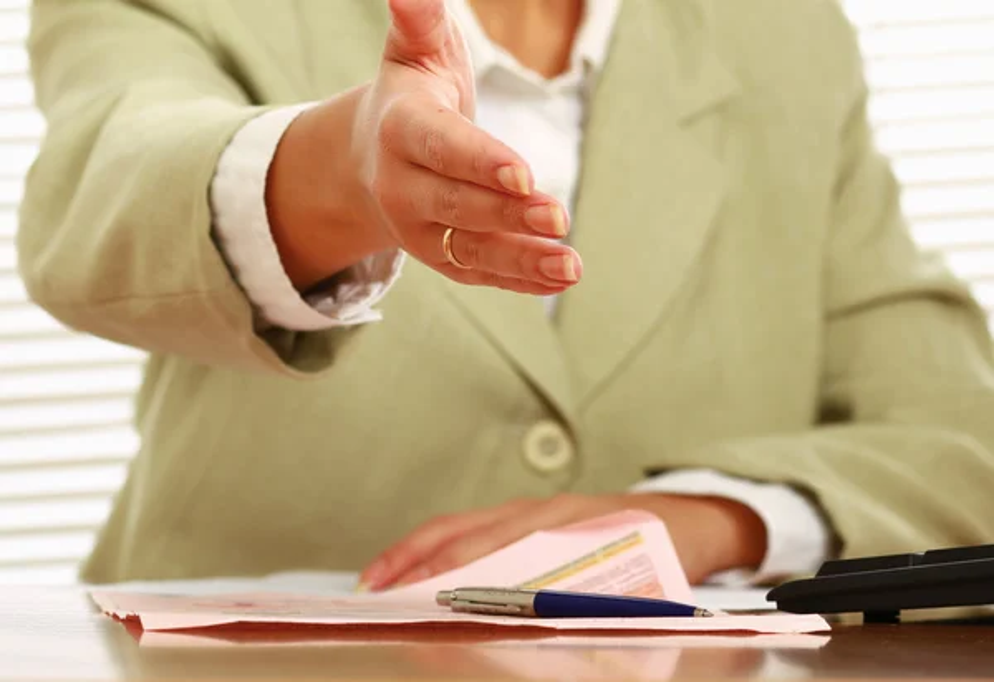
Question: Camera distance of the white cuff at (262,247)? Use metres.
Answer: ~0.892 m

Question: how far the surface at (728,472) from the white cuff at (262,247)
Use metres.
Answer: ~0.282 m

Question: How far from the surface at (320,361) is the surface at (429,427)? Use metres.
Answer: ~0.182 m

Question: distance from camera to the surface at (809,335)? Use metres.
Answer: ~1.223 m

